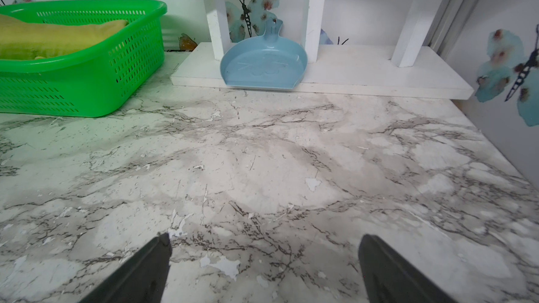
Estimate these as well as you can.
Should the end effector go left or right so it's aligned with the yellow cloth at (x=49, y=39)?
left
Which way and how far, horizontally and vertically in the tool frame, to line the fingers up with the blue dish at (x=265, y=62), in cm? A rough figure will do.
right 1 cm and up 3 cm
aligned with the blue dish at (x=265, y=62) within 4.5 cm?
yes
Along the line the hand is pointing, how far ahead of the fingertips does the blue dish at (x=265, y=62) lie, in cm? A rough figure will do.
32 cm
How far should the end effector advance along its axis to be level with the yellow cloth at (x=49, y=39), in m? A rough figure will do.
0.22 m
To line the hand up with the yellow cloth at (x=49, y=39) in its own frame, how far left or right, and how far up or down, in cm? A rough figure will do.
left 28 cm and up 7 cm
